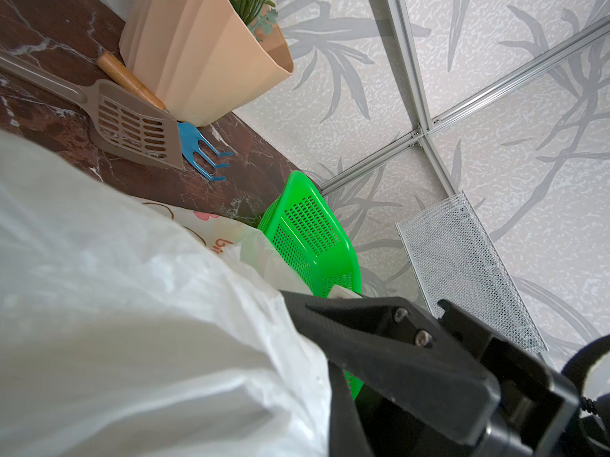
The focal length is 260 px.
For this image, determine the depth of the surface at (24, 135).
25.0 cm.
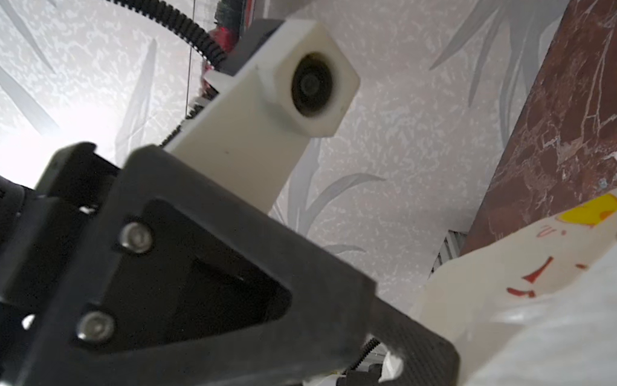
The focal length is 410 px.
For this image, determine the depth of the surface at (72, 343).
9.0 cm.
